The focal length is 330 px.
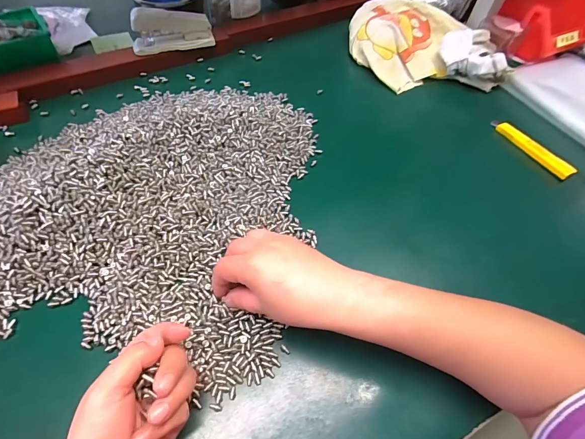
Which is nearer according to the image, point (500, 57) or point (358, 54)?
point (500, 57)

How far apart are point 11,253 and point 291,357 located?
11.61 inches

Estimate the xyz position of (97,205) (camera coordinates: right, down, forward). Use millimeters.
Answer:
(-210, -14, 348)

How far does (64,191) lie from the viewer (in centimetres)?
34.4

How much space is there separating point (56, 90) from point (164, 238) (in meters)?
0.336

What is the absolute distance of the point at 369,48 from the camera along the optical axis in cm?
57.3

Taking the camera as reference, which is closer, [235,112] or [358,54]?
[235,112]

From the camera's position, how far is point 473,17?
621mm

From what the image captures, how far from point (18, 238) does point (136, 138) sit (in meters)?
0.168

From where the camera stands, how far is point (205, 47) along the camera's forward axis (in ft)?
1.828

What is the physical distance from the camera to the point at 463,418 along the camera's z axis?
27.2 cm

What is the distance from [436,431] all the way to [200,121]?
1.368ft

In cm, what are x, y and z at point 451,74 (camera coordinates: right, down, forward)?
(25.8, -23.6, 56.9)

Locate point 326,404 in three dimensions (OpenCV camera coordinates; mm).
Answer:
(28, 158, 276)

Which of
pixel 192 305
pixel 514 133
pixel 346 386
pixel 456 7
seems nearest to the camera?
pixel 346 386

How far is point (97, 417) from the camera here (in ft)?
0.651

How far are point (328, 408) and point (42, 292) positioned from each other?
0.973 ft

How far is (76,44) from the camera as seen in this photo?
0.580 m

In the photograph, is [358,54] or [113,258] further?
[358,54]

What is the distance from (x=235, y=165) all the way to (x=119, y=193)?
0.138 m

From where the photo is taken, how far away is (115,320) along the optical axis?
0.303 m

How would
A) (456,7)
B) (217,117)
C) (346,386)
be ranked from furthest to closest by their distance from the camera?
(456,7) → (217,117) → (346,386)

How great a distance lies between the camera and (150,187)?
384 millimetres
